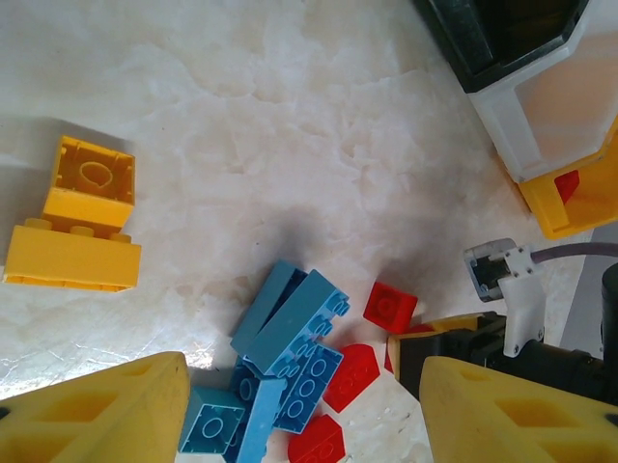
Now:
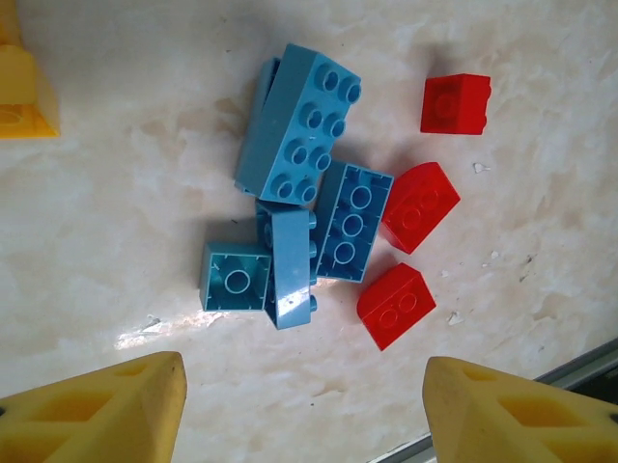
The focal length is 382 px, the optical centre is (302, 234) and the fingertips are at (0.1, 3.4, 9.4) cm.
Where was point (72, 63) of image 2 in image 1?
[146, 234]
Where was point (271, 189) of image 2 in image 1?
[273, 368]
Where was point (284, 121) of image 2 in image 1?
[299, 325]
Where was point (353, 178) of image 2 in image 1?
[317, 353]
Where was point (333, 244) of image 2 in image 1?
[290, 402]
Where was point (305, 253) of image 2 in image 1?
[273, 412]
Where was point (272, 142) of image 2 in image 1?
[284, 335]
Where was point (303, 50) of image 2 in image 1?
[325, 280]
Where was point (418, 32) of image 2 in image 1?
[378, 250]
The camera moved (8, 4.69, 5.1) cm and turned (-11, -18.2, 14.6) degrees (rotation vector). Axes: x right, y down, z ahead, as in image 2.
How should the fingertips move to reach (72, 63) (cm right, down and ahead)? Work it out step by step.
Match in image 1: (146, 234)
Lens distortion: small
Corrected for the turn = (146, 234) rotated by (11, 18.2, -14.6) degrees = (269, 185)
Shift in x = 269 - 72 = 197 px
Pixels from centre = 269 - 302 = -33 px
Depth = (focal length * move right - pixels from centre * move ahead) / shift = (382 * 8 - (-33) * 5.1) / 197 = (3056 - (-168.3)) / 197 = 3224.3 / 197 = 16.4 cm
Right of the camera ≈ -10.0 cm
Down from the camera ≈ -7.5 cm
From the fingertips = (right, down, depth) - fingertips = (-10.0, -7.5, 16.4) - (0.1, 3.4, 9.4) = (-10.1, -10.9, 7.0) cm
Would the fingertips close on that exact spot? no
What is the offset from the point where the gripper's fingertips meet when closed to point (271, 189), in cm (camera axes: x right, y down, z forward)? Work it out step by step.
Match in image 1: (273, 368)
Lens distortion: small
Corrected for the turn = (273, 368) rotated by (11, 18.2, -14.6) degrees = (419, 281)
Shift in x = 419 - 271 = 148 px
Pixels from centre = 419 - 302 = 117 px
Depth = (focal length * move right - pixels from centre * move ahead) / shift = (382 * 8 - 117 * 5.1) / 148 = (3056 - 596.7) / 148 = 2459.3 / 148 = 16.6 cm
Right of the camera = (x - centre x) * depth / focal length = (271 - 302) * 16.6 / 382 = -1.3 cm
Down from the camera = (y - centre y) * depth / focal length = (189 - 234) * 16.6 / 382 = -2.0 cm
From the fingertips = (right, down, depth) - fingertips = (-1.3, -2.0, 16.6) - (0.1, 3.4, 9.4) = (-1.4, -5.4, 7.2) cm
Would the fingertips close on that exact spot? no
